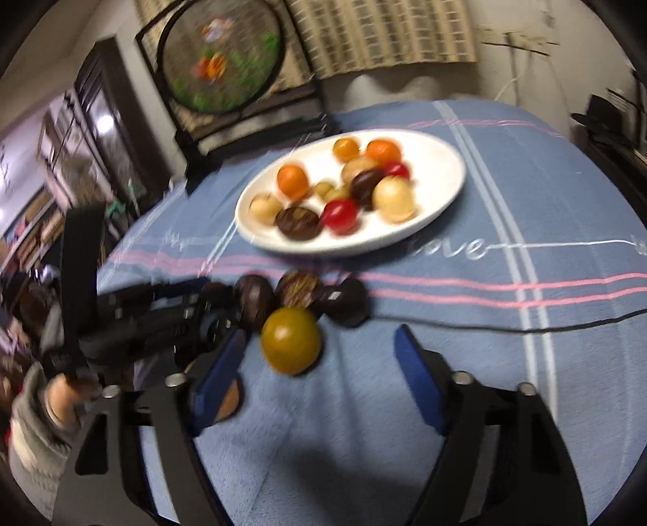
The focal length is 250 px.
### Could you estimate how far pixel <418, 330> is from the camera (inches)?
5.6 inches.

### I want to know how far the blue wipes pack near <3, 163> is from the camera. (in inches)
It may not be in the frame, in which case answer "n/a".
n/a

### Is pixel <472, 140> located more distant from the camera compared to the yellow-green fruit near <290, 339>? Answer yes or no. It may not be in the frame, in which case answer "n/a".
Yes.

